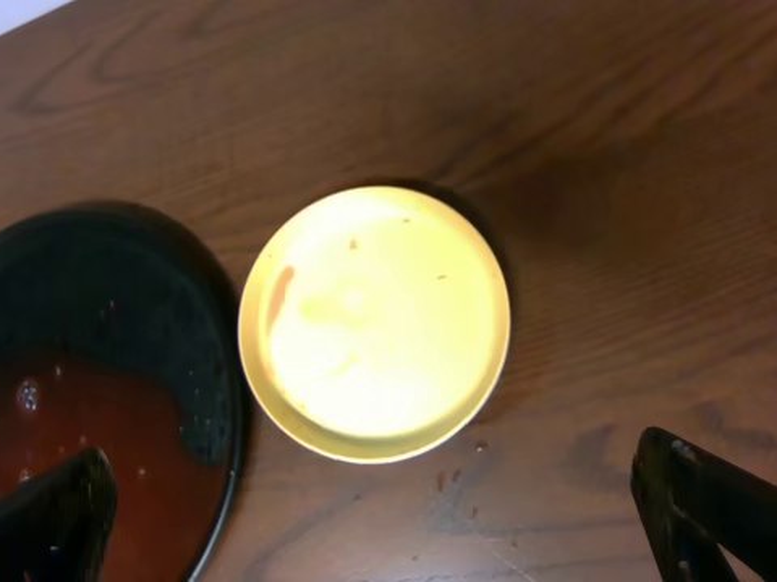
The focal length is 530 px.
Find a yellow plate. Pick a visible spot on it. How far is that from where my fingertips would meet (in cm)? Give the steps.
Where the fingertips would meet: pixel (356, 481), depth ≈ 9.5 cm
Yellow plate: pixel (374, 304), depth ≈ 37.1 cm
Forward = object depth - fingertip depth = 37.1 - 9.5 = 27.6 cm
Right of the fingertips ≈ 1.2 cm
Down from the fingertips ≈ -2.4 cm
Total distance = sqrt(forward^2 + right^2 + down^2) = sqrt(27.6^2 + 1.2^2 + (-2.4)^2) = 27.7 cm
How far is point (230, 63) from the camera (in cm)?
46.6
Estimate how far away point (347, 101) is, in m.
0.426
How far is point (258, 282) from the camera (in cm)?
38.1
